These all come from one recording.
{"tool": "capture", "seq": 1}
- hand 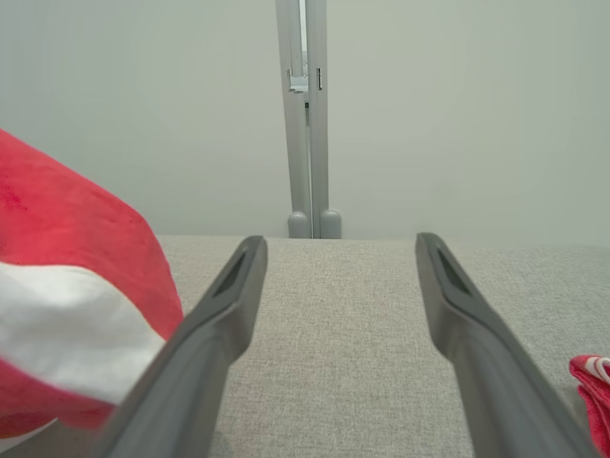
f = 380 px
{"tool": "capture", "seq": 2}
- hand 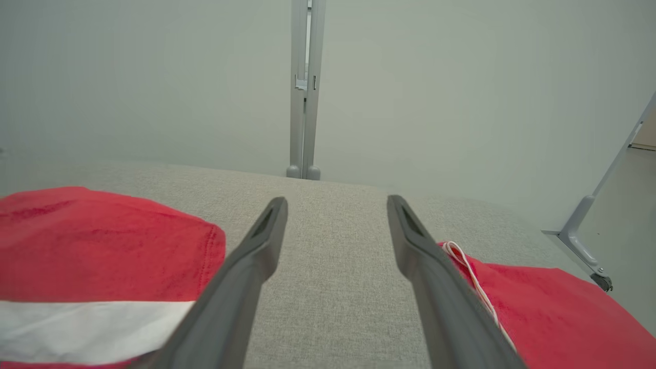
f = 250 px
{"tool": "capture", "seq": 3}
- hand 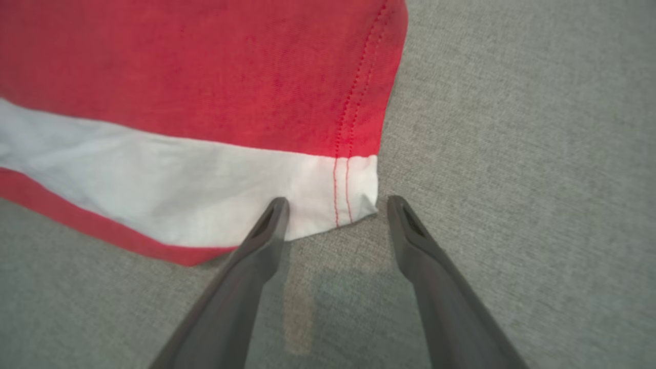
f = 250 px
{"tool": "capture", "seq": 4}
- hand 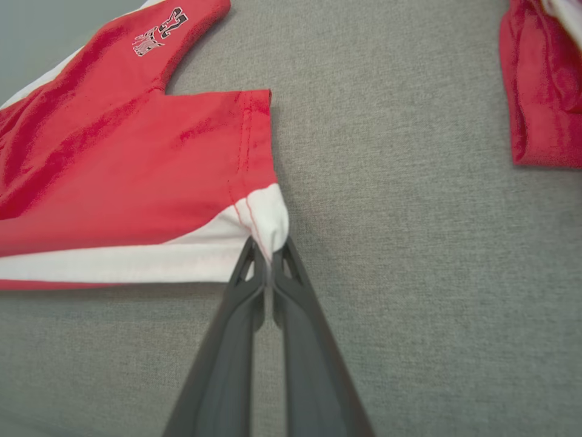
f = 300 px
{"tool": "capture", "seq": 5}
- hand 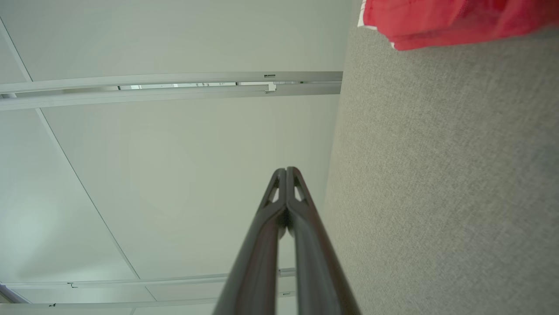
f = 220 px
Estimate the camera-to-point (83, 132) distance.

718 millimeters.

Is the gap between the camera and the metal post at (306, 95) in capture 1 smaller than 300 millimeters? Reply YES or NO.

NO

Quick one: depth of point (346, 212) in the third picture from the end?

Estimated at 101 millimeters.

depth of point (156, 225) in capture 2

It's 201 millimeters away.

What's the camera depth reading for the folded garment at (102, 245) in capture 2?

I'd estimate 178 millimeters.

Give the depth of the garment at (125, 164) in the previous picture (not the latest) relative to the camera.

The camera is 215 millimeters from the garment at (125, 164) in the previous picture (not the latest).

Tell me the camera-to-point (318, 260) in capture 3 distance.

Depth: 102 millimeters.

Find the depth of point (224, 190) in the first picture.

Looks like 702 millimeters.

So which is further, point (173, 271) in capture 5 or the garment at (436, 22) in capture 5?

Point (173, 271) in capture 5, I'd say.

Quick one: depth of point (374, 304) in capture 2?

That's 232 millimeters.

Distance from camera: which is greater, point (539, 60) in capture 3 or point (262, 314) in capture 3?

Point (539, 60) in capture 3 sits farther back.

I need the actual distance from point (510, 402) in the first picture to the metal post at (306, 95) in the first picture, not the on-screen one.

The distance is about 604 millimeters.

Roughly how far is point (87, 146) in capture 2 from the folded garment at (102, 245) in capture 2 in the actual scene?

Estimated: 776 millimeters.

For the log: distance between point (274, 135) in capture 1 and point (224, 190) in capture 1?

roughly 142 millimeters

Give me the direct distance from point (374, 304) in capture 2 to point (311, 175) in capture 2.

Somewhere around 570 millimeters.

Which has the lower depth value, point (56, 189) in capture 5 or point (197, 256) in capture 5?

Point (56, 189) in capture 5.

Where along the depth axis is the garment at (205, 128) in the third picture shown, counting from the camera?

It's 112 millimeters away.

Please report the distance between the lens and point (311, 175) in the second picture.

It's roughly 776 millimeters from the lens.

